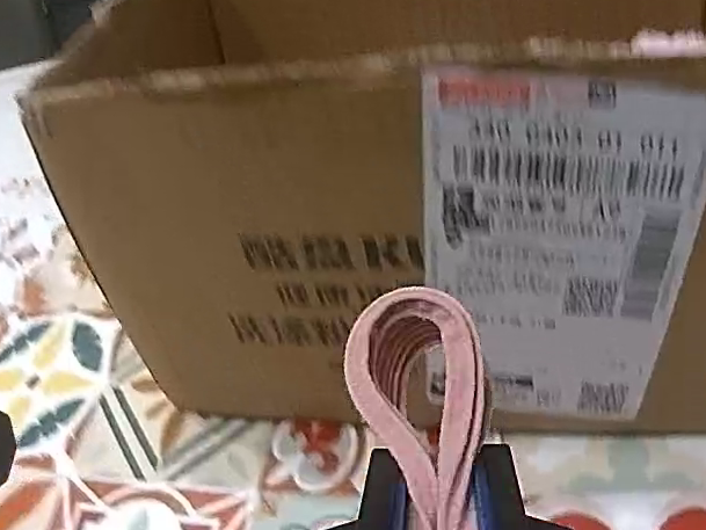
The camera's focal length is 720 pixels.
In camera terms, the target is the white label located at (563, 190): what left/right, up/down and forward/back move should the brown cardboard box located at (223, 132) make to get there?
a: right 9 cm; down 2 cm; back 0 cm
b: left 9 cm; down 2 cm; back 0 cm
a: right 9 cm; down 2 cm; back 0 cm
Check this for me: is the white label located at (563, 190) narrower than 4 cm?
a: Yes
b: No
b: No
